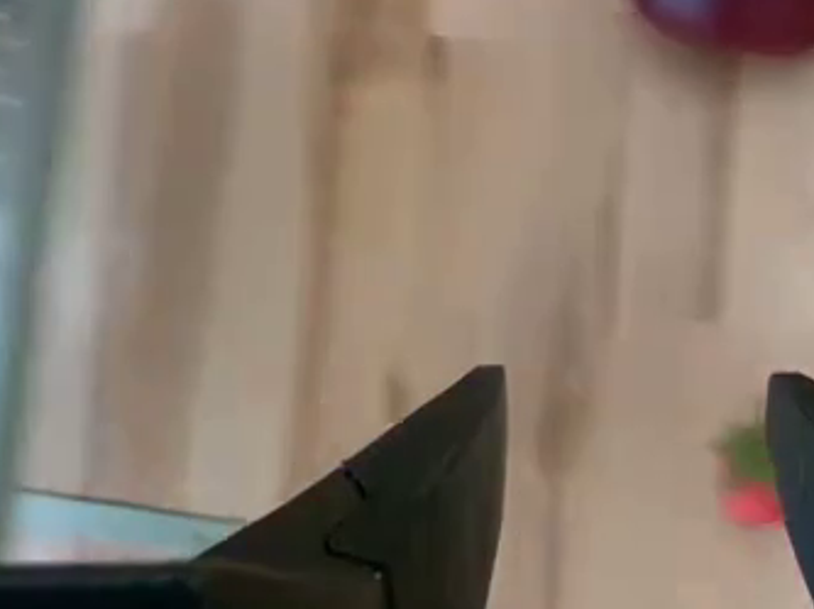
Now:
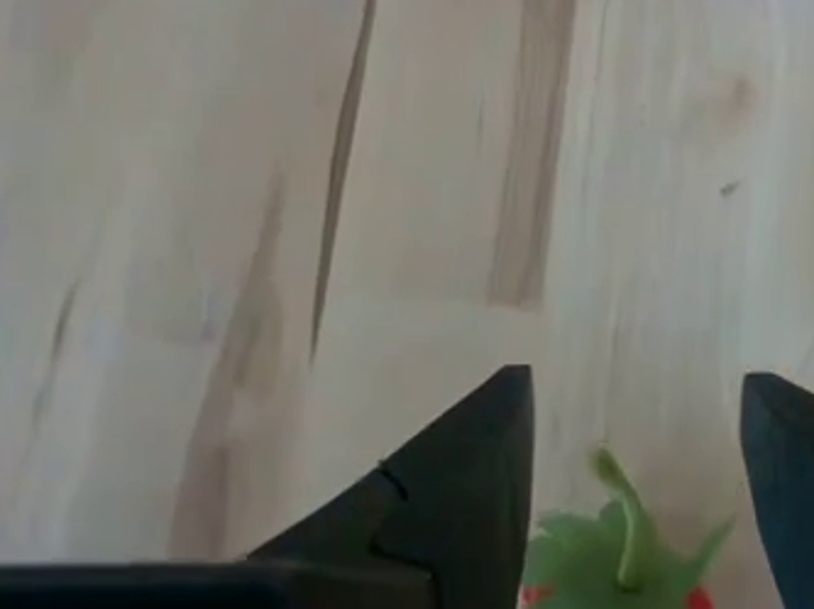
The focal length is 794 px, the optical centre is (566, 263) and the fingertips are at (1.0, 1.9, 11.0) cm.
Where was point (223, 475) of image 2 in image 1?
[564, 414]
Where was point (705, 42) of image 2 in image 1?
[803, 178]
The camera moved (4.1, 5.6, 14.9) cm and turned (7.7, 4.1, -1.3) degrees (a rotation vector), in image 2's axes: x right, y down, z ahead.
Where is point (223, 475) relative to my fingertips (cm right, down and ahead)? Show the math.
Same point in image 1: (564, 414)
Lens distortion: small
Corrected for the turn = (564, 414) rotated by (-7.7, -4.1, 1.3) degrees = (501, 528)
Disparity in x = 501 - 223 = 278 px
Pixels from centre = 501 - 566 = -65 px
Depth = (focal length · move right - pixels from centre · move ahead) / disparity = (794 · 4.1 - (-65) · 14.9) / 278 = (3255.4 - (-968.5)) / 278 = 4223.9 / 278 = 15.2 cm
Right of the camera = (x - centre x) · depth / focal length = (223 - 566) · 15.2 / 794 = -6.6 cm
Down from the camera = (y - centre y) · depth / focal length = (475 - 263) · 15.2 / 794 = 4.1 cm
Offset = (right, down, depth) - fingertips = (-6.6, 4.1, 15.2) - (1.0, 1.9, 11.0) = (-7.6, 2.2, 4.2) cm
Is that point where the fingertips would close? no
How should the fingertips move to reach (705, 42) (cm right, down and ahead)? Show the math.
Same point in image 1: (803, 178)
Lens distortion: small
Corrected for the turn = (803, 178) rotated by (-7.7, -4.1, 1.3) degrees = (742, 290)
Disparity in y = 290 - 42 = 248 px
Pixels from centre = 290 - 263 = 27 px
Depth = (focal length · move down - pixels from centre · move ahead) / disparity = (794 · 5.6 - 27 · 14.9) / 248 = (4446.4 - 402.3) / 248 = 4044.1 / 248 = 16.3 cm
Right of the camera = (x - centre x) · depth / focal length = (705 - 566) · 16.3 / 794 = 2.9 cm
Down from the camera = (y - centre y) · depth / focal length = (42 - 263) · 16.3 / 794 = -4.5 cm
Offset = (right, down, depth) - fingertips = (2.9, -4.5, 16.3) - (1.0, 1.9, 11.0) = (1.9, -6.4, 5.3) cm
Is that point where the fingertips would close? no
